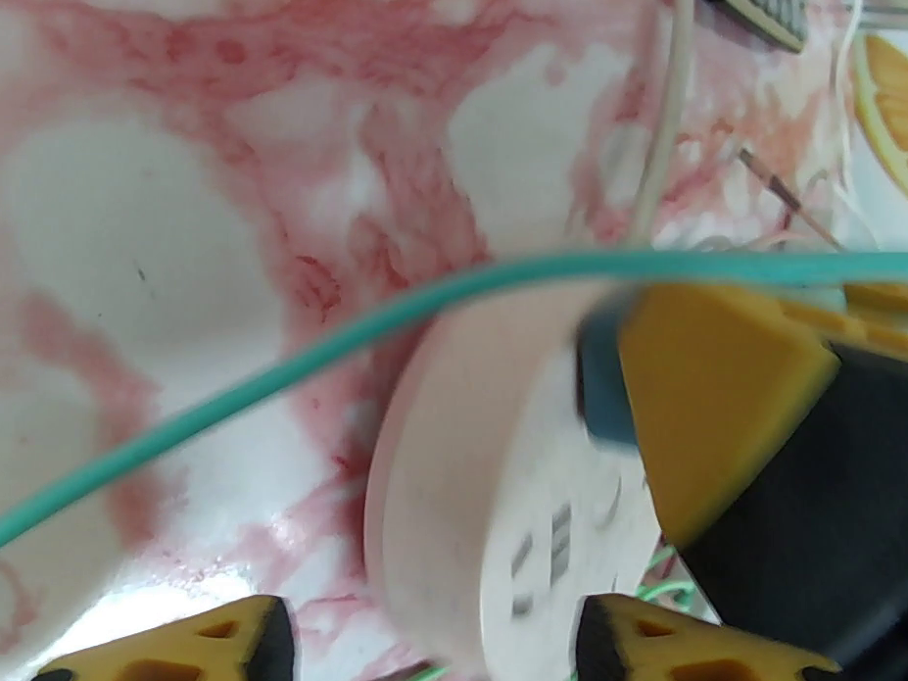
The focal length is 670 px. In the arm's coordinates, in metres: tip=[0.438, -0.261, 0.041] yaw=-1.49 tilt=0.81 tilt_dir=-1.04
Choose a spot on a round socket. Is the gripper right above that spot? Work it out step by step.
Round socket: at (460, 481)
Going straight down, the gripper lands at: (270, 525)
Offset right in the image ≈ 0.021 m
Offset up in the image ≈ 0.013 m
Image right, in the arm's axes = (cos(yaw), sin(yaw)) = (cos(-1.49), sin(-1.49)) = (0.081, -0.997)
Image up, in the arm's axes = (-sin(yaw), cos(yaw)) = (0.997, 0.081)
Move = offset right × image right + offset up × image up = 0.021 × (0.081, -0.997) + 0.013 × (0.997, 0.081) = (0.015, -0.020) m
New position = tip + move = (0.438, -0.261) + (0.015, -0.020) = (0.453, -0.281) m
Length of the move = √(0.015² + (-0.020)²) = 0.025 m
Lined up (within 0.02 m)? 0.025 ≥ 0.02, so no
